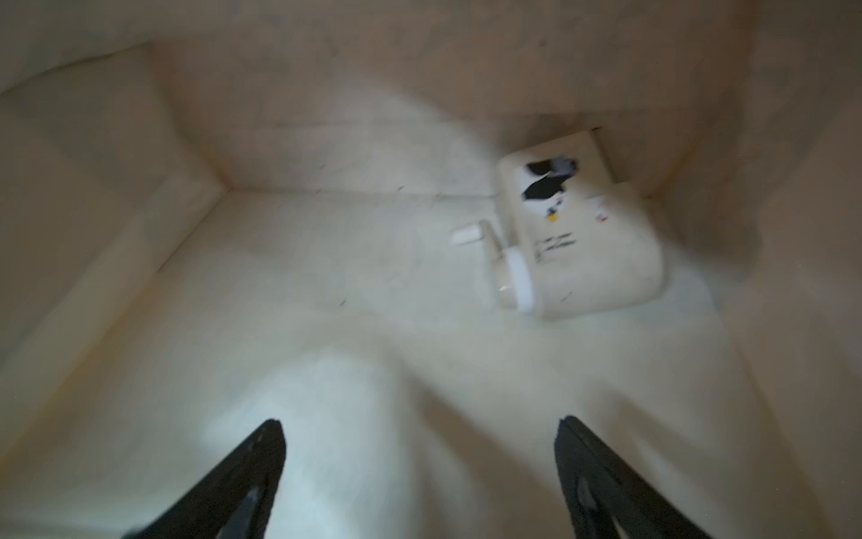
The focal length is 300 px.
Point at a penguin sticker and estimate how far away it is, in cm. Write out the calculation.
Pixel: (546, 174)
Edge pixels: (520, 175), (565, 191)
Span in the image = √((565 − 520)² + (191 − 175)²) = 48 px
Physical span ≈ 2.5 cm
Depth = focal length × physical span / span in the image = 300 × 2.5 / 48 = 15.6 cm
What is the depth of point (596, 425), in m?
0.144
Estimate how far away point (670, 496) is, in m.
0.131
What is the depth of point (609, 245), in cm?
15.0
